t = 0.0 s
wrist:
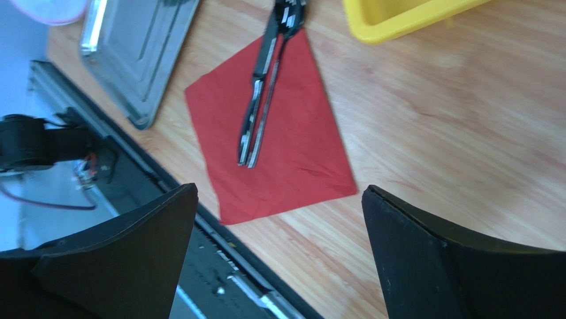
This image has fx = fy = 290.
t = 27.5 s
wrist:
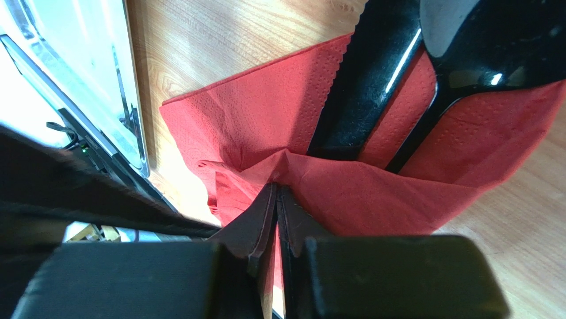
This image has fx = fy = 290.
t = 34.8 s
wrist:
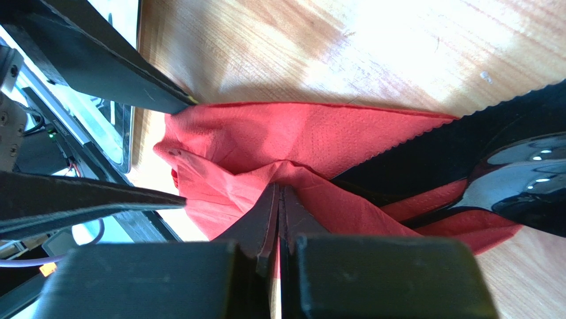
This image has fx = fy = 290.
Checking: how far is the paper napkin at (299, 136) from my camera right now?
about 126 mm
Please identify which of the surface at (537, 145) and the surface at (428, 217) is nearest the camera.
the surface at (537, 145)
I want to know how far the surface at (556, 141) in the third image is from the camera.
about 71 mm
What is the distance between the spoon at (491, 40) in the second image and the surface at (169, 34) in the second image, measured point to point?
about 142 mm
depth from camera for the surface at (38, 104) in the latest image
about 409 mm
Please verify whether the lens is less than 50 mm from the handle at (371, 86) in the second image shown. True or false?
false
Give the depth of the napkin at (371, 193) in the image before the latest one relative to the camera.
about 103 mm
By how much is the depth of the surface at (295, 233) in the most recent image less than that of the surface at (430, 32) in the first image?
157 mm
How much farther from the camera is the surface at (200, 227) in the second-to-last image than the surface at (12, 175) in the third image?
37 mm
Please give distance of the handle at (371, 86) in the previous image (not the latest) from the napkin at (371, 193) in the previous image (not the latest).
about 38 mm
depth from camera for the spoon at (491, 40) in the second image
about 62 mm
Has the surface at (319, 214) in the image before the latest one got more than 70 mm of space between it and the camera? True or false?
true
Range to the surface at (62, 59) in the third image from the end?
about 607 mm
